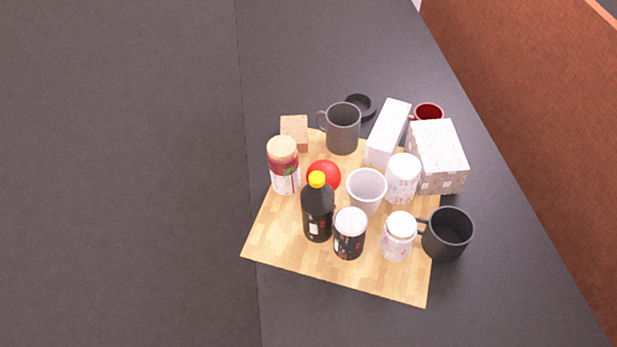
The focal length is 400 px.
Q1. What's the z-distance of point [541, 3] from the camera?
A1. Relative to the camera, point [541, 3] sits at a depth of 102.5 cm.

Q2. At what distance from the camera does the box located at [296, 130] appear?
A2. The camera's distance to the box located at [296, 130] comes out to 102.5 cm.

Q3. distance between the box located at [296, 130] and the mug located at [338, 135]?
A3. The estimated distance from the mug located at [338, 135] to the box located at [296, 130] is 12.4 cm.

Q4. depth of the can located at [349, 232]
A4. Measured from the camera, the can located at [349, 232] is 75.6 cm away.

